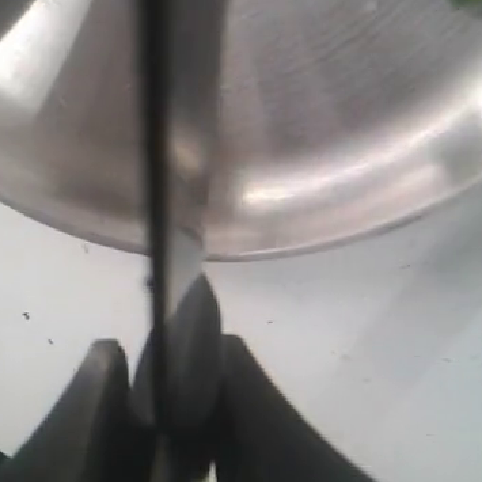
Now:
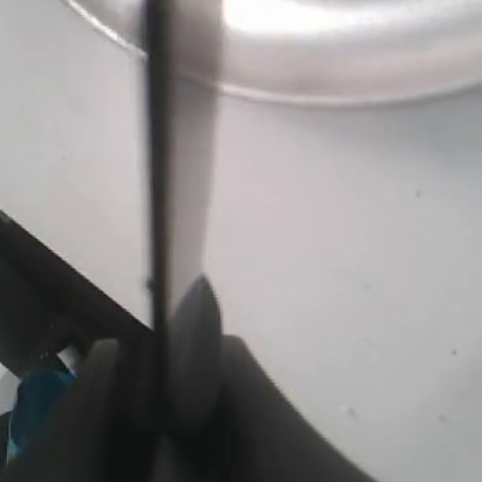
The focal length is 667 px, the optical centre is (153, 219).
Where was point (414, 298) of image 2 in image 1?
hidden
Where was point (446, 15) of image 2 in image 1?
[286, 185]
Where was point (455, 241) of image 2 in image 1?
[299, 355]
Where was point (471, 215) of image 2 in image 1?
[311, 334]
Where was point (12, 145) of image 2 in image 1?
out of view
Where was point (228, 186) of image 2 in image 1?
[98, 318]
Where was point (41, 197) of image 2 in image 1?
out of view
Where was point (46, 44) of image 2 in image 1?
out of view
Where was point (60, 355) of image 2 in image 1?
out of view
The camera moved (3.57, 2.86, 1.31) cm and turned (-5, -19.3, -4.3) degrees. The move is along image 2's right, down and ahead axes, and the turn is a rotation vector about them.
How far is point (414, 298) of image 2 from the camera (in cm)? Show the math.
Same point in image 1: hidden, so can't triangulate
Estimated depth ≈ 21.2 cm
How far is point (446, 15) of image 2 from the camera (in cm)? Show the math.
Same point in image 1: (286, 185)
Lens distortion: small
Without the rotation = (286, 185) rotated by (5, 19.3, 4.3) degrees = (554, 138)
Parallax in y = 138 - 15 = 123 px
Pixels from centre = 138 - 219 = -81 px
Depth = (focal length · move down - pixels from centre · move ahead) / parallax = (667 · 2.86 - (-81) · 1.31) / 123 = (1907.62 - (-106.11)) / 123 = 2013.73 / 123 = 16.4 cm
